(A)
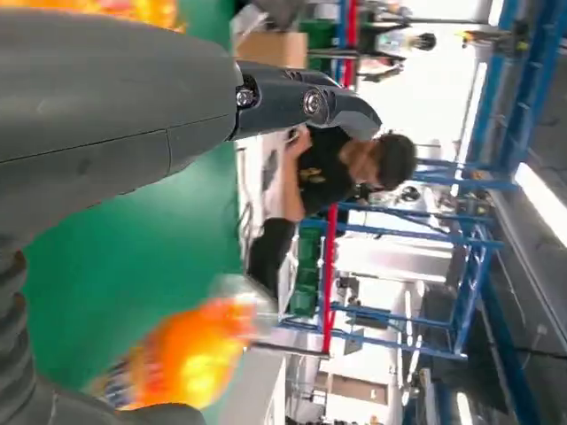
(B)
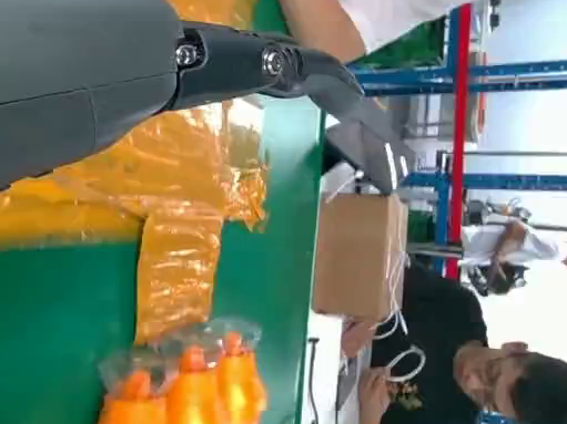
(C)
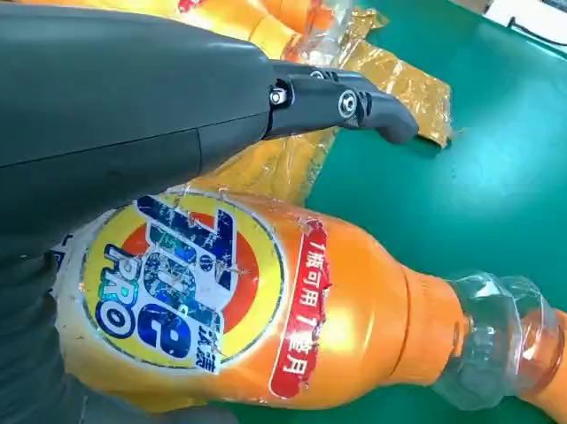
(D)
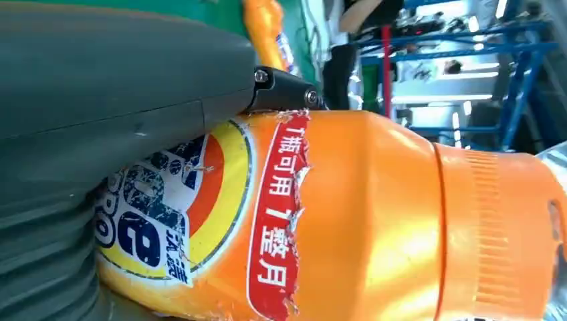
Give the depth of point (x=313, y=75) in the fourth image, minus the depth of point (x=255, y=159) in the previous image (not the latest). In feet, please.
2

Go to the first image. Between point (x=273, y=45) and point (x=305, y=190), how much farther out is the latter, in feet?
2

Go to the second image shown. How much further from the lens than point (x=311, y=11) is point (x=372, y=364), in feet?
2

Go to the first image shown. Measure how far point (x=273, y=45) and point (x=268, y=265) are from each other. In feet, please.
2

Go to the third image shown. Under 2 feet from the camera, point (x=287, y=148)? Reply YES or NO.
YES

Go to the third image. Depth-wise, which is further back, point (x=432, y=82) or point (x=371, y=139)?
point (x=432, y=82)

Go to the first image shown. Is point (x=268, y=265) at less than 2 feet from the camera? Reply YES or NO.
NO

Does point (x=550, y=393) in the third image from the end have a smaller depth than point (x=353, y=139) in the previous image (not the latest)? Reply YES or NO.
NO

